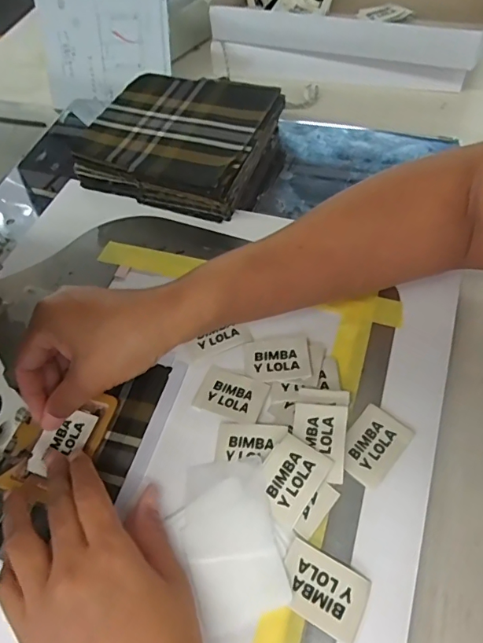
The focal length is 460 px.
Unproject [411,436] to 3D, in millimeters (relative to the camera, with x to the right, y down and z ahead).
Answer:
(112, 76, 301)

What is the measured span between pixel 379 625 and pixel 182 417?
0.562ft

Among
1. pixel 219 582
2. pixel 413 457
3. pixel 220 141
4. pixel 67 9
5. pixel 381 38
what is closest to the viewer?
pixel 219 582

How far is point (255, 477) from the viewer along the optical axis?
0.291 m

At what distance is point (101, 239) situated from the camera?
1.433 feet

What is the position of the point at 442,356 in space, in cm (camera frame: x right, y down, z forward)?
(14.9, 2.6, 33.9)

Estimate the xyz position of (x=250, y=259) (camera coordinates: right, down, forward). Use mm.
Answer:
(6, -40, 295)

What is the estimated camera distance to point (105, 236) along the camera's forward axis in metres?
0.438

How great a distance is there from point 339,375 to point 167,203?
0.764 ft

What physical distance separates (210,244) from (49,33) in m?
0.386

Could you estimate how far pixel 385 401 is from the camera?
0.317 m

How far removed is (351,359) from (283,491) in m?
0.108

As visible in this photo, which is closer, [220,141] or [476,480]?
[476,480]

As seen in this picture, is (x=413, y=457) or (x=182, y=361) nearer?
(x=413, y=457)

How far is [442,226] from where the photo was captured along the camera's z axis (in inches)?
11.76

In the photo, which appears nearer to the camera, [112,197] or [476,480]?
[476,480]

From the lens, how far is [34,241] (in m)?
0.439

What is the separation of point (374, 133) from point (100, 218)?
0.970 feet

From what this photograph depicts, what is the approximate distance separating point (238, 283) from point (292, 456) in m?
0.114

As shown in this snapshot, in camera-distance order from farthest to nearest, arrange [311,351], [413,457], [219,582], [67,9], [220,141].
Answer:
[67,9]
[220,141]
[311,351]
[413,457]
[219,582]

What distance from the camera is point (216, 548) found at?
27.4 centimetres

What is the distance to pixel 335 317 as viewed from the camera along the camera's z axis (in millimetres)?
356

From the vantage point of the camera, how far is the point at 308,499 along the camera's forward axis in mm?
281
